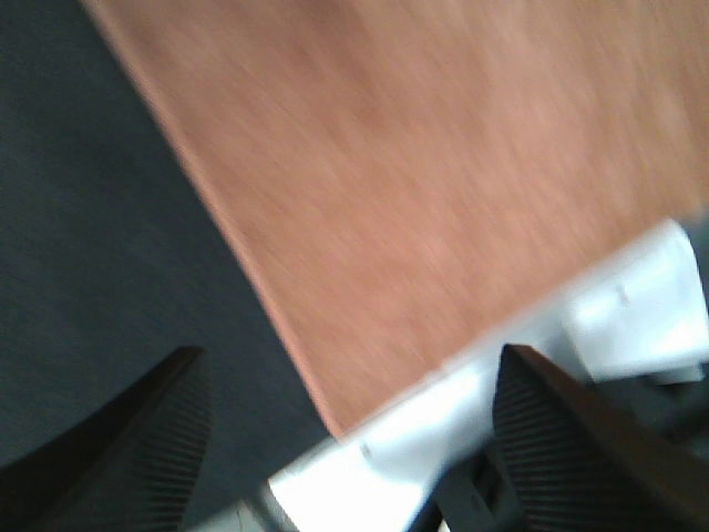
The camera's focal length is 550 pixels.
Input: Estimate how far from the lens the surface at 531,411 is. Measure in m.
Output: Its depth is about 0.101 m.
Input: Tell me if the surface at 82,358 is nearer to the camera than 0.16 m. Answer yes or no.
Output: No
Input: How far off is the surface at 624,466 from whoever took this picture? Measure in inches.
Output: 2.9 in, roughly.
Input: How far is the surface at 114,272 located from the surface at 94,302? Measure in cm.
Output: I get 1.5 cm.
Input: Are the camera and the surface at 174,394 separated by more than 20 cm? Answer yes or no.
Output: No
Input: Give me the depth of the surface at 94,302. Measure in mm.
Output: Its depth is about 222 mm.
